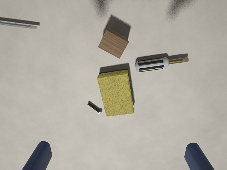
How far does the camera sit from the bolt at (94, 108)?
32.9 centimeters

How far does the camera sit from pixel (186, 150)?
10.9 centimeters

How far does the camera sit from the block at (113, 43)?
23.5 centimeters

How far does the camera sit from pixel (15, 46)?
29.3 centimeters

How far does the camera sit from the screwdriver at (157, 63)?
26.9 centimeters

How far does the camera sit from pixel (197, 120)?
33.3 centimeters

